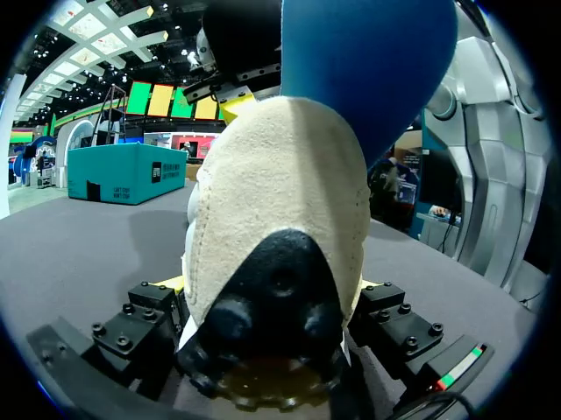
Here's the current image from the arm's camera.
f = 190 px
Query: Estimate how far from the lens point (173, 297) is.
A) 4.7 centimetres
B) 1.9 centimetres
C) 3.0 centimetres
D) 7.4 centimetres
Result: D
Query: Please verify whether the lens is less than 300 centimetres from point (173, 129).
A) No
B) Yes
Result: A
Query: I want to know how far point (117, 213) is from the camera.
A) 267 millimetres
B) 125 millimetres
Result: A
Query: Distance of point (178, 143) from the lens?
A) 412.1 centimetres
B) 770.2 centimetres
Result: A
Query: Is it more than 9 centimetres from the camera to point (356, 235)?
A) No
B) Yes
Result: A
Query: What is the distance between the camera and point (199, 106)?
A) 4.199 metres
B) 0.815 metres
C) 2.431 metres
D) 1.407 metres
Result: A
